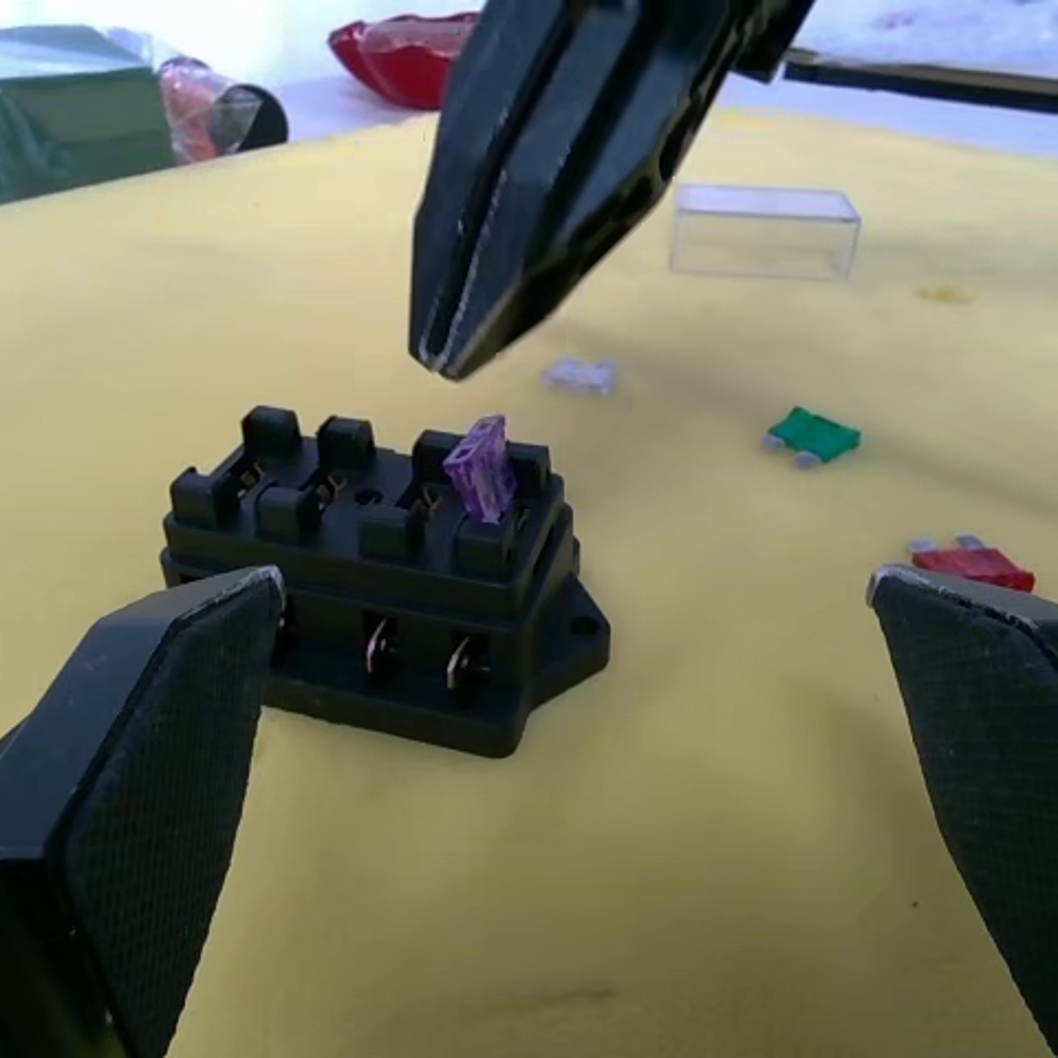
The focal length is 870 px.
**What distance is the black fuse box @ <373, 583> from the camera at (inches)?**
Depth: 5.4 in.

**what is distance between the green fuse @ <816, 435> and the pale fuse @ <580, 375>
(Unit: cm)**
Somewhere around 6.6 cm.

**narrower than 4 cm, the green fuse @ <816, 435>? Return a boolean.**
true

